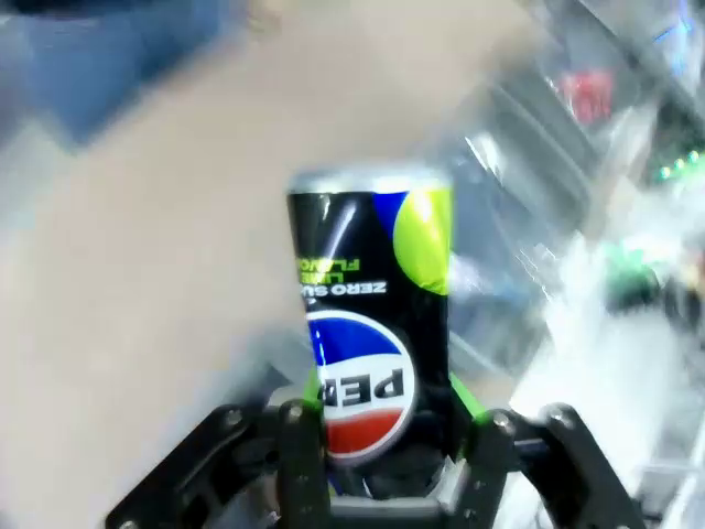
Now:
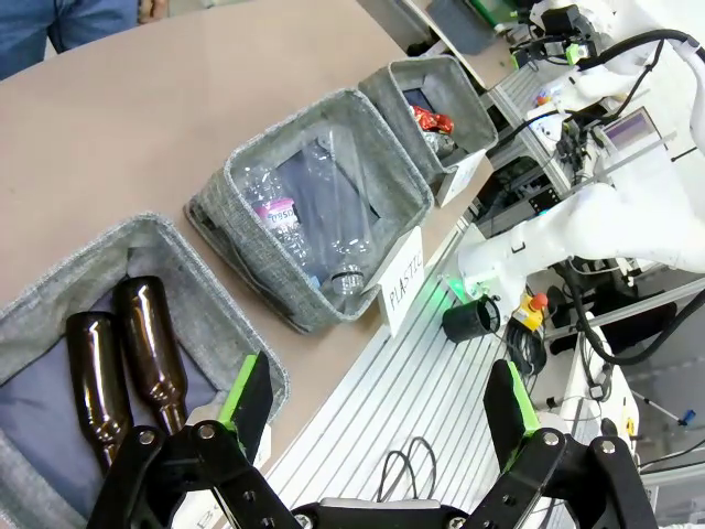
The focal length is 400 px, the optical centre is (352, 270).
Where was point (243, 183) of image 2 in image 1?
hidden
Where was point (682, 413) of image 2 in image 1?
out of view
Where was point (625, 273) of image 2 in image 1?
out of view
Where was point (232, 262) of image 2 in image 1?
hidden
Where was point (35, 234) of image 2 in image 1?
[149, 334]
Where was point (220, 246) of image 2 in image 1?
hidden
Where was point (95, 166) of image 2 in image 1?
[194, 239]
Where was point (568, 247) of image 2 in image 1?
out of view
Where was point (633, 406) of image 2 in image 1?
out of view
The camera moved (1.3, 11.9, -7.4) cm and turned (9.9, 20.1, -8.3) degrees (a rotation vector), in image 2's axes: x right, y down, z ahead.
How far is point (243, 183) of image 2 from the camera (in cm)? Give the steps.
Match in image 1: hidden, so can't triangulate
Depth by eye ≈ 47.7 cm
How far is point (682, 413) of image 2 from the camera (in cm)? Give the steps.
Match in image 1: out of view, so can't triangulate
Depth by eye ≈ 215.9 cm
